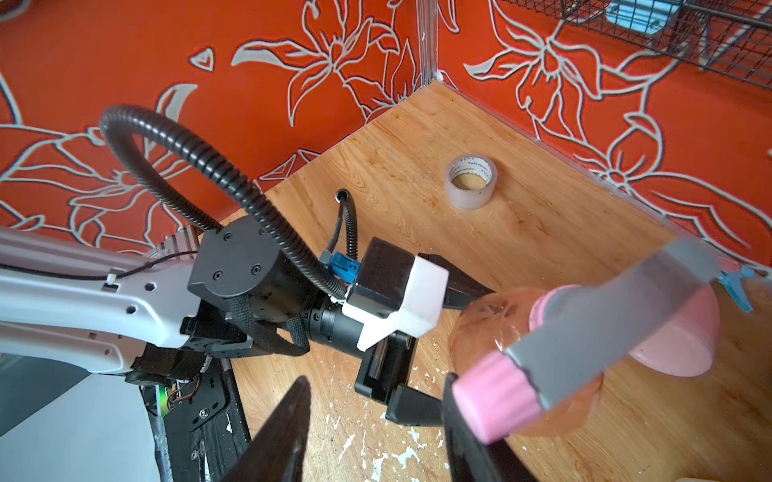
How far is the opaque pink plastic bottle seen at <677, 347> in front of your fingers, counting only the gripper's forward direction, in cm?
Approximately 15.8 cm.

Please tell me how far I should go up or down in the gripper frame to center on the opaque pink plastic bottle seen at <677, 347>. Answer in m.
Shift 0.152 m down.

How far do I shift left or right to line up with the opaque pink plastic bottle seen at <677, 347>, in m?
Just about 0.334 m right.

